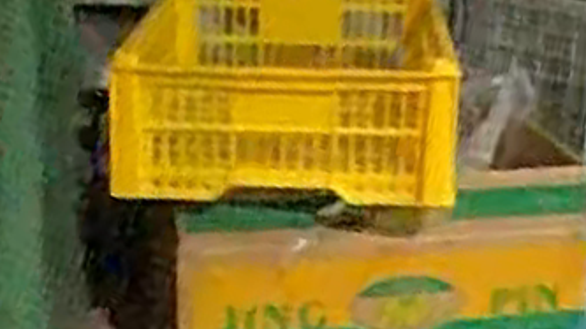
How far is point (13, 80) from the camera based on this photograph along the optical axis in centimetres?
121.4

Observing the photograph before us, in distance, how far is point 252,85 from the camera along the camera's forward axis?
47.96 inches

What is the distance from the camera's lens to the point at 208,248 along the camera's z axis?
4.270ft

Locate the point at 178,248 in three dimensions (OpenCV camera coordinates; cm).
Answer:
(-11.3, 8.3, 129.7)

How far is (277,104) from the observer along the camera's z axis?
119.5 cm

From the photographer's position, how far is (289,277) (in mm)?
1325

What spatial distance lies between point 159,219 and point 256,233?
97 millimetres

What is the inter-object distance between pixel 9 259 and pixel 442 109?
440 millimetres

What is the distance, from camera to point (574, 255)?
1.316m

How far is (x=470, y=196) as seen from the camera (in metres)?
1.301

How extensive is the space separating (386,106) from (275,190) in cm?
14.8

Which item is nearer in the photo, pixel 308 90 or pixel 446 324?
pixel 308 90

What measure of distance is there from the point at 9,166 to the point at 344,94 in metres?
0.326

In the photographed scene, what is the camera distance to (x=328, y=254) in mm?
1326

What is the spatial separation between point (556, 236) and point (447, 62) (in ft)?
0.815

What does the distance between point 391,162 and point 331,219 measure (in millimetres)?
124

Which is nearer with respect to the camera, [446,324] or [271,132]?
[271,132]

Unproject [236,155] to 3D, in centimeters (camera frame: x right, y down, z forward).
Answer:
(-5.4, -0.8, 125.1)

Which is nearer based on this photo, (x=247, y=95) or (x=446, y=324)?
(x=247, y=95)

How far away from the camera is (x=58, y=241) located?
133.8cm

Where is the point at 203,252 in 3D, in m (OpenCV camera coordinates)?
(-0.089, 0.087, 1.299)
